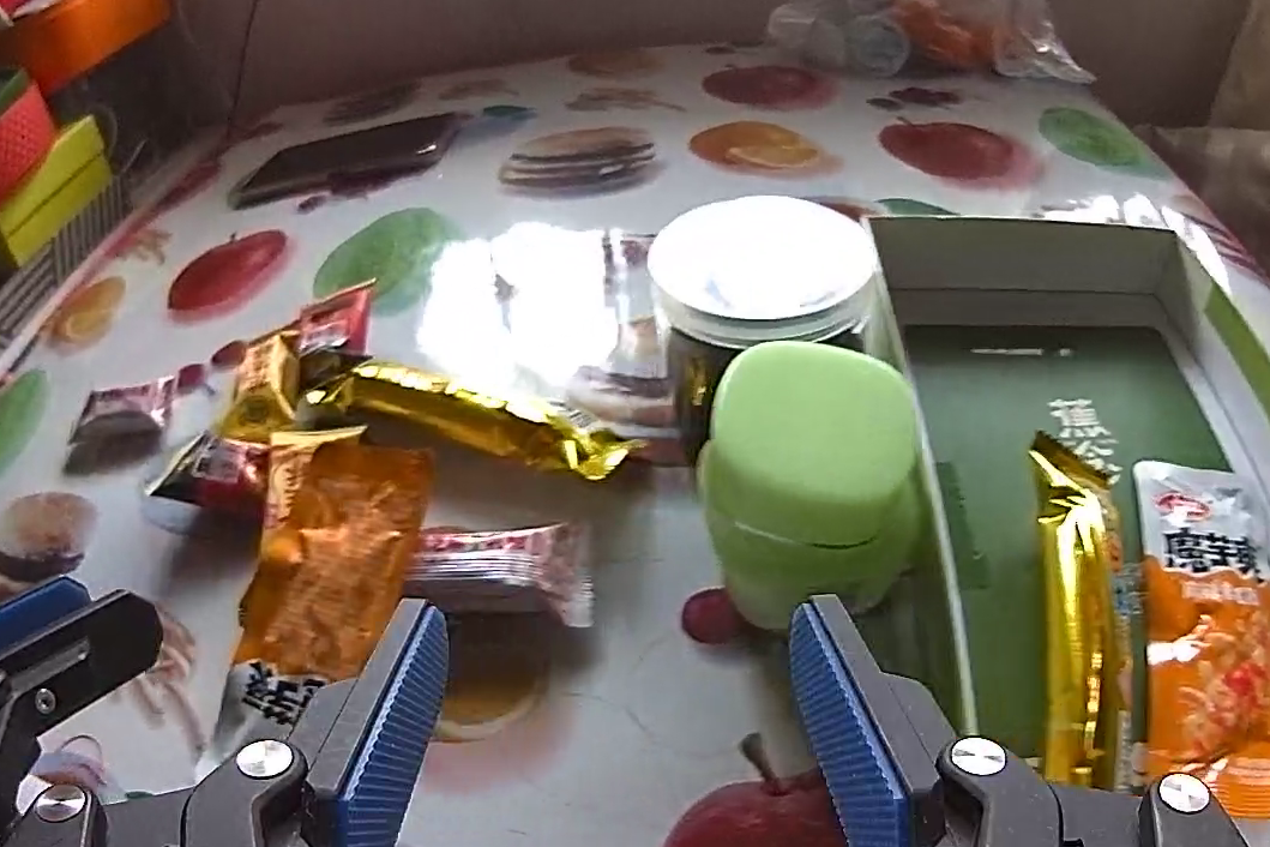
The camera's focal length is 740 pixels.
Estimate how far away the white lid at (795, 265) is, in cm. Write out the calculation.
Actual size ~ 6.9 cm
Edge pixels: (651, 278), (877, 259)
Apparent size = sqrt((877 - 651)**2 + (278 - 259)**2) = 227 px
Distance = focal length * actual size / apparent size = 740 * 6.9 / 227 = 22.5 cm
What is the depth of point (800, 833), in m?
0.15
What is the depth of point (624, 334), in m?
0.30
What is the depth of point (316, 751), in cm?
7.8
